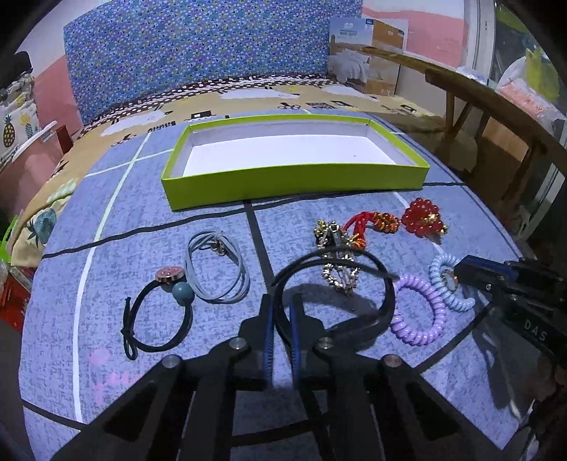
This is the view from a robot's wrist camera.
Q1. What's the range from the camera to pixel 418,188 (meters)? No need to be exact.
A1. 0.22

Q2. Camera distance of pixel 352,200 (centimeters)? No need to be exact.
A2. 19

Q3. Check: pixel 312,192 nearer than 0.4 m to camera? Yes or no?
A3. yes

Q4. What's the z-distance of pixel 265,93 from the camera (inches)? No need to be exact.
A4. 32

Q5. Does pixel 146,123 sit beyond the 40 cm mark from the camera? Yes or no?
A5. yes

